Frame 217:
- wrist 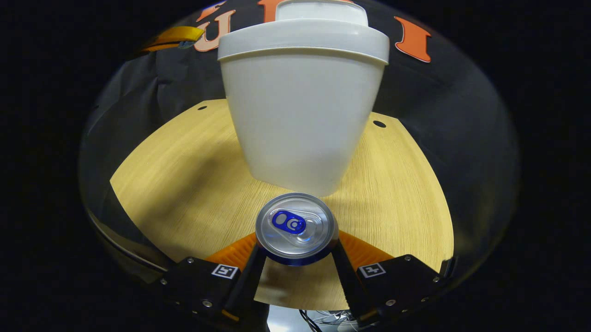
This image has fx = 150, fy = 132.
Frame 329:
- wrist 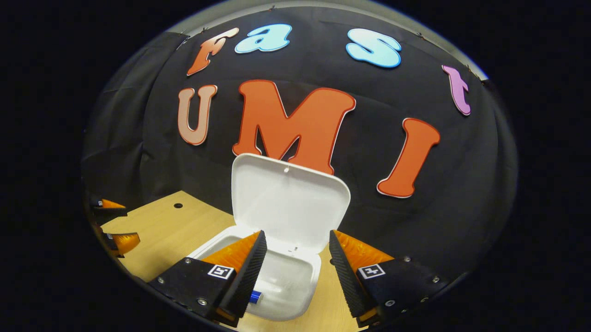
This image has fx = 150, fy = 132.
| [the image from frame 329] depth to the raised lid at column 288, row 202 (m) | 0.22 |
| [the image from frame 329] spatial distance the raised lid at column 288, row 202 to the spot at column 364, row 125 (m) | 0.32 |
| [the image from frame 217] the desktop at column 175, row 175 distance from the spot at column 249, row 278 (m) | 0.33 |
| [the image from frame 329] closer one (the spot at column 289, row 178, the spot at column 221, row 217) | spot at column 289, row 178 |
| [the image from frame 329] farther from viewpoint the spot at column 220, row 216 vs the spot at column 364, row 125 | spot at column 220, row 216 |
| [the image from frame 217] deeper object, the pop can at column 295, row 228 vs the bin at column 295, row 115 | bin |
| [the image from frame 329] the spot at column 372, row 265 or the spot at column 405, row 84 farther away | spot at column 405, row 84 |
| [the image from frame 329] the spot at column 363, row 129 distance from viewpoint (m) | 0.37 |
